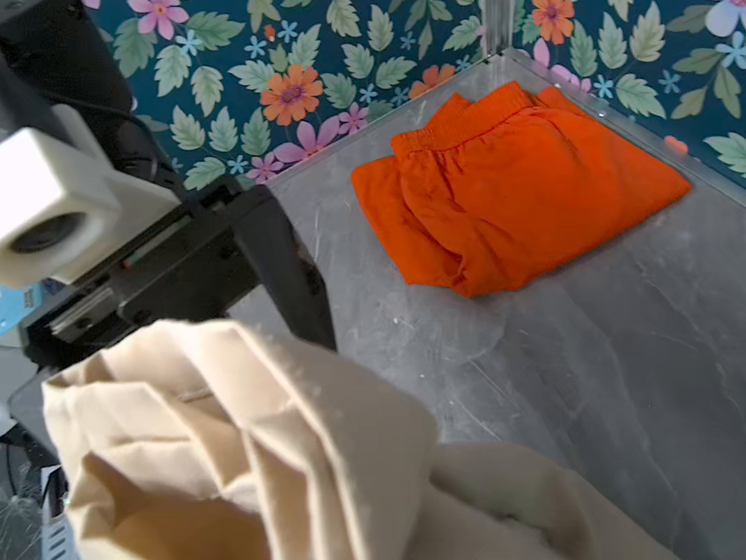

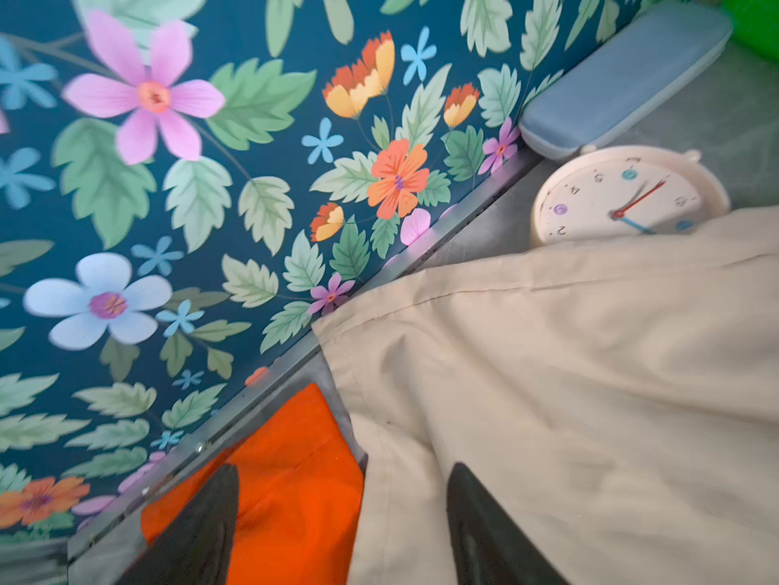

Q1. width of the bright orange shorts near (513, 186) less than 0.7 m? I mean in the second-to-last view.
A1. yes

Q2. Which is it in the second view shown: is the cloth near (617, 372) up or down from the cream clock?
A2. down

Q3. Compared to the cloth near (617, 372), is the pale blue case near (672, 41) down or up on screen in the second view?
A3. up

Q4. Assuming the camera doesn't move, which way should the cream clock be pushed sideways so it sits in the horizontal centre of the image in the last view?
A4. left

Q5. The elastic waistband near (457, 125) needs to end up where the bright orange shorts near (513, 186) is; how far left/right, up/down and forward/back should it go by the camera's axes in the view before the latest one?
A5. 0.054 m right, 0.087 m down and 0.068 m back

